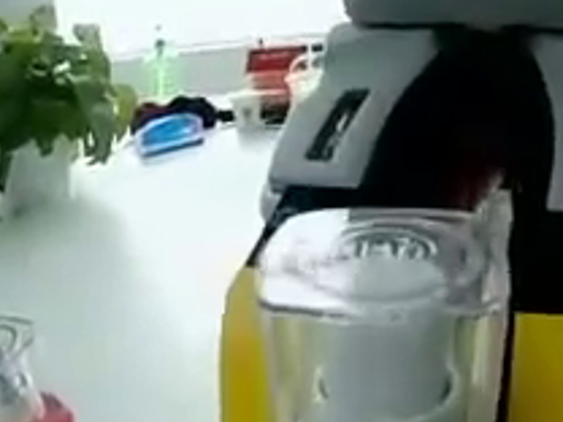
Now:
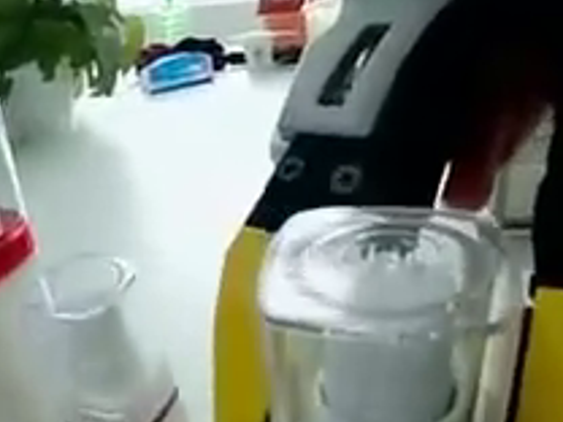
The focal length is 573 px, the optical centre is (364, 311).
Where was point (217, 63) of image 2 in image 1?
[208, 122]
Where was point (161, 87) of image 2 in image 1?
[154, 150]
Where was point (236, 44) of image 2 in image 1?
[226, 102]
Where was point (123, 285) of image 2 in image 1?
out of view
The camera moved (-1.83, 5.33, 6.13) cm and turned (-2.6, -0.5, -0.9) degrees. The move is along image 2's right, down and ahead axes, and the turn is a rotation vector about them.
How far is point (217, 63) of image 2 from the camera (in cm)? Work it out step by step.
Same point in image 1: (208, 122)
Lens distortion: too large to triangulate
Estimated depth ≈ 115.9 cm
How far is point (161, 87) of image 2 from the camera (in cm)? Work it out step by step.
Same point in image 1: (154, 150)
Lens distortion: too large to triangulate
Estimated depth ≈ 100.6 cm
